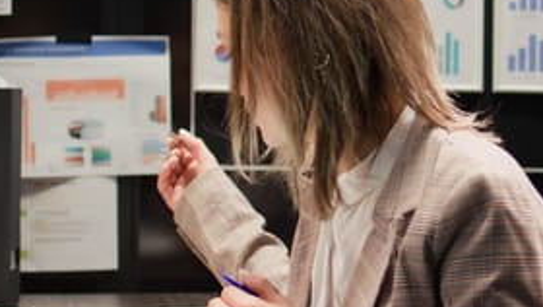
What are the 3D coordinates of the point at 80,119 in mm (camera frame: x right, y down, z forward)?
(-347, -62, 2124)

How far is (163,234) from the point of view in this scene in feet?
7.08

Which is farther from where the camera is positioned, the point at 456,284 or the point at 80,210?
the point at 80,210

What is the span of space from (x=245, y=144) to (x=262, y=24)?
0.91m

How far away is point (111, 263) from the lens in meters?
2.14

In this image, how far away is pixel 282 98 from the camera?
1232 millimetres

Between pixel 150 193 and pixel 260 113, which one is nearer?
pixel 260 113

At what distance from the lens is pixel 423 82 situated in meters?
1.23

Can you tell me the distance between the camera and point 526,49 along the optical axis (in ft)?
7.24

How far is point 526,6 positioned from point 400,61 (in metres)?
1.07

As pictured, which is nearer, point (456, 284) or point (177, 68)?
point (456, 284)

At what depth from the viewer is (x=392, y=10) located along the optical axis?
1220mm

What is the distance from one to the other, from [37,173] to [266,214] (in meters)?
0.42

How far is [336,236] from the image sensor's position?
1.32 meters

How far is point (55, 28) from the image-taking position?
6.97 ft

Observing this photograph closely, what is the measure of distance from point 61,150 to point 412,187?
107cm

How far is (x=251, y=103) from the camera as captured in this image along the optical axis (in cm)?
128

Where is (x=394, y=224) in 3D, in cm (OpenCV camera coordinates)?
(12, 7, 118)

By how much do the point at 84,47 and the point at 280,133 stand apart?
0.94 m

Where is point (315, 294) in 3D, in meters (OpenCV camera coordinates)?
(0.05, 0.16, 1.35)

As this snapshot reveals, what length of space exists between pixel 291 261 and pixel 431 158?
0.30m
